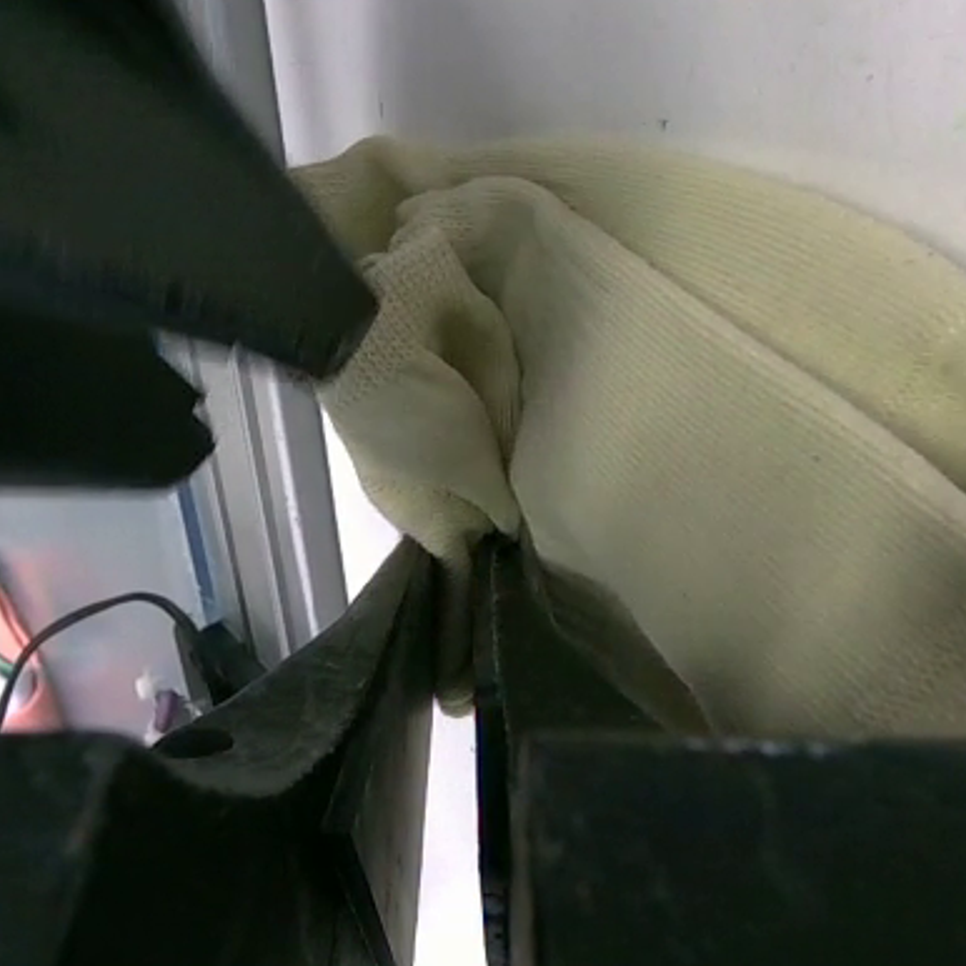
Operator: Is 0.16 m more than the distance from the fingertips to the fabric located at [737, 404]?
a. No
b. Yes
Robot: b.
